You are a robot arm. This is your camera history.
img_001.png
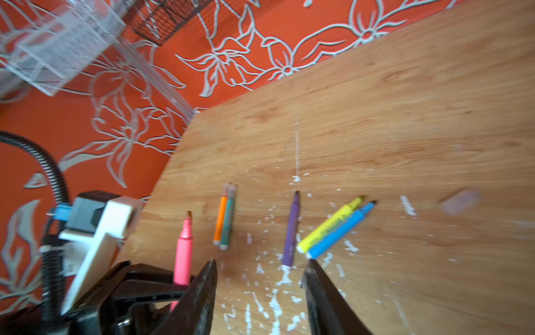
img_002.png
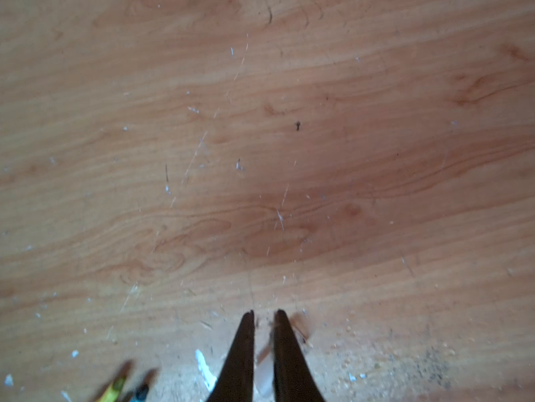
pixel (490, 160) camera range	14.3 cm
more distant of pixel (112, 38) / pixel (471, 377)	Pixel (112, 38)
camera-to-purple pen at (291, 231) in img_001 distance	30.2 cm
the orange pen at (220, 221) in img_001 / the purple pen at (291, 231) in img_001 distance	16.8 cm
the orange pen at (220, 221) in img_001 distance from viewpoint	40.0 cm
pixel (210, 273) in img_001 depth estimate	8.3 cm
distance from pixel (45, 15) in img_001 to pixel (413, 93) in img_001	95.7 cm
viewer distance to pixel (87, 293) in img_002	15.5 cm
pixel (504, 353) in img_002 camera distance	13.7 cm
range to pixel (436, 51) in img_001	35.5 cm
